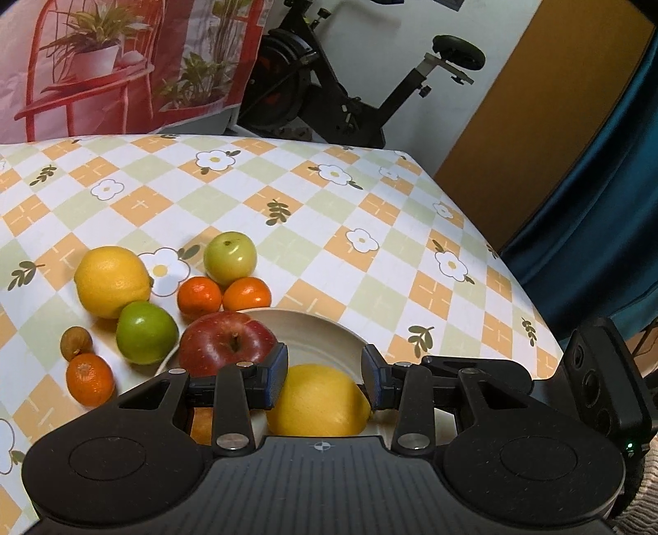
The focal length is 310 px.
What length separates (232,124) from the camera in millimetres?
1264

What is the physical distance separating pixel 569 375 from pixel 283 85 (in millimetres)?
1400

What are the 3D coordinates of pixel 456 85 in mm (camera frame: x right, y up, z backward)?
(595, 854, -1078)

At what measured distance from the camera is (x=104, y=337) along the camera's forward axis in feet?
0.659

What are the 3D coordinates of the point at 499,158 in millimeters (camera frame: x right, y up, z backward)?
(497, 337, -715)

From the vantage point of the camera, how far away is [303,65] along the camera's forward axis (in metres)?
1.046

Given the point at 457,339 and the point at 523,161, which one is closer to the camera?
the point at 457,339

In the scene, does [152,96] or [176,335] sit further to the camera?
[152,96]

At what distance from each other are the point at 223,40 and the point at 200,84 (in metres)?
0.192

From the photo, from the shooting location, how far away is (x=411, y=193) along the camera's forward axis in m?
0.511

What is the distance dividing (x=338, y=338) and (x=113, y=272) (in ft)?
0.617

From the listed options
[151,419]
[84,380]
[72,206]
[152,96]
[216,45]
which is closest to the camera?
[151,419]

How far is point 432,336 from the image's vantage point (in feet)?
1.039

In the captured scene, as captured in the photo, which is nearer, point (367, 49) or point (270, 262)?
point (270, 262)

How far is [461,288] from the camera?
15.24 inches

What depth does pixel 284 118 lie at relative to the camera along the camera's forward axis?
1266mm

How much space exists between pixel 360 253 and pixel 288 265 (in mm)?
94

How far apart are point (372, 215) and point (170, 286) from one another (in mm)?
285

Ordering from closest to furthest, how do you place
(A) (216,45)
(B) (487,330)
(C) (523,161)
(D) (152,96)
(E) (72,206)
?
(E) (72,206)
(B) (487,330)
(C) (523,161)
(D) (152,96)
(A) (216,45)

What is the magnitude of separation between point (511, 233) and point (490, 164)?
23.1 centimetres

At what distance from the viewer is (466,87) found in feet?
3.474

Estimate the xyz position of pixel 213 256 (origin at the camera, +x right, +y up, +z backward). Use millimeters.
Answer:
(-93, 19, -250)

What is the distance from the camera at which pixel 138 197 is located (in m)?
0.304
